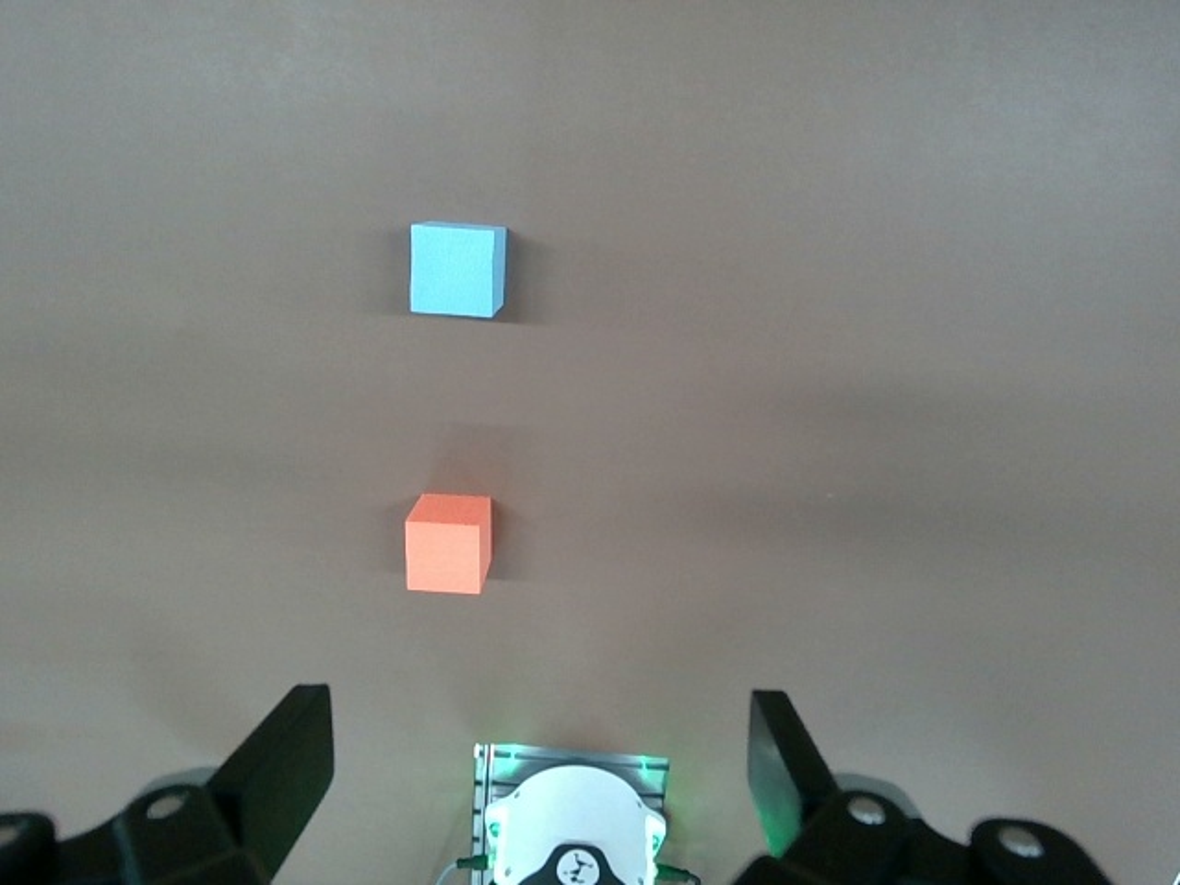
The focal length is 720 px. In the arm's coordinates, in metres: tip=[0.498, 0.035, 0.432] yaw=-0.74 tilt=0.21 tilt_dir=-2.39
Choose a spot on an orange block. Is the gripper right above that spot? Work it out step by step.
Orange block: at (448, 542)
Going straight down, the gripper lands at: (584, 348)
Gap right in the picture: about -0.109 m
Gap up in the picture: about -0.147 m
Picture right, in the arm's axes = (cos(yaw), sin(yaw)) = (cos(-0.74), sin(-0.74)) = (0.738, -0.674)
Picture up, in the arm's axes = (-sin(yaw), cos(yaw)) = (0.674, 0.738)
Move = gap right * picture right + gap up * picture up = -0.109 * (0.738, -0.674) + (-0.147) * (0.674, 0.738) = (-0.180, -0.035) m
Target = tip + move = (0.498, 0.035) + (-0.180, -0.035) = (0.318, 0.000) m
Distance to move = sqrt((-0.180)^2 + (-0.035)^2) = 0.183 m
Lined up (within 0.02 m)? 0.183 >= 0.02, so no
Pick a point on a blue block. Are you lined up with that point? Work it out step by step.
Blue block: at (456, 270)
Going straight down, the gripper lands at: (584, 348)
Gap right in the picture: about -0.088 m
Gap up in the picture: about 0.068 m
Picture right, in the arm's axes = (cos(yaw), sin(yaw)) = (cos(-0.74), sin(-0.74)) = (0.738, -0.674)
Picture up, in the arm's axes = (-sin(yaw), cos(yaw)) = (0.674, 0.738)
Move = gap right * picture right + gap up * picture up = -0.088 * (0.738, -0.674) + 0.068 * (0.674, 0.738) = (-0.019, 0.109) m
Target = tip + move = (0.498, 0.035) + (-0.019, 0.109) = (0.479, 0.144) m
Distance to move = sqrt((-0.019)^2 + 0.109^2) = 0.111 m
Lined up (within 0.02 m)? 0.111 >= 0.02, so no
